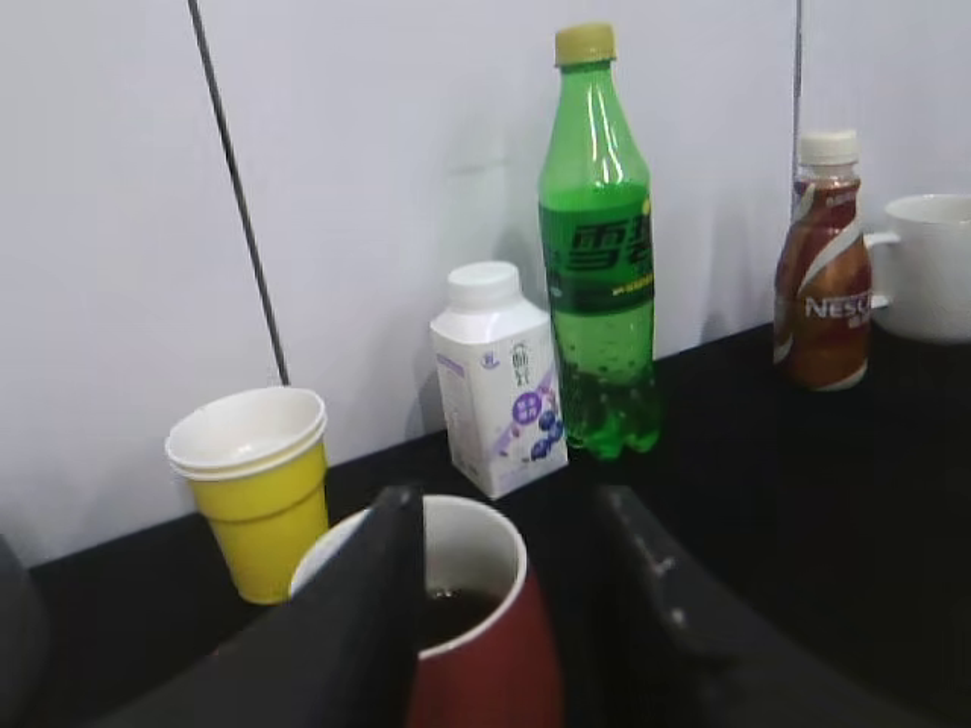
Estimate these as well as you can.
In reality, the small white carton is 6.5 cm wide.
In this photo, of the small white carton and the white mug, the more distant one is the white mug.
From where the picture was taken, the Nescafe bottle at [820, 266] is about 45.2 cm away.
The length of the small white carton is about 12.5 cm.
The distance separating the Nescafe bottle at [820, 266] and the green soda bottle at [600, 258] is roughly 15.7 cm.
Between the green soda bottle at [600, 258] and the yellow paper cup, the one more in the foreground is the yellow paper cup.
